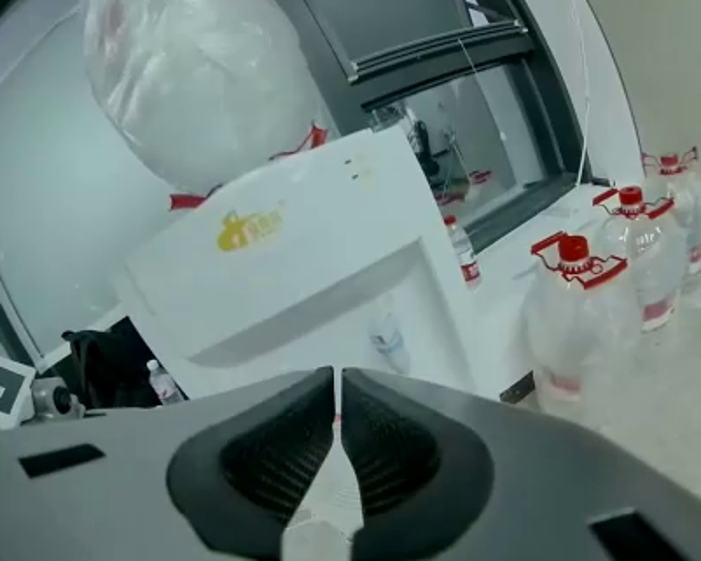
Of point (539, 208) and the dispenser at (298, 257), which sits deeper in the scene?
point (539, 208)
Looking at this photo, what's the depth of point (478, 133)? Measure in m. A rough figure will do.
around 1.24 metres
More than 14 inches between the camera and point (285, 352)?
no
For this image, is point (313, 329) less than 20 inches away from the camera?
yes
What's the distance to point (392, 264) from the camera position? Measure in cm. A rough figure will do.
around 25 centimetres
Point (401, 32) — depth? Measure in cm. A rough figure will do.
around 72 centimetres
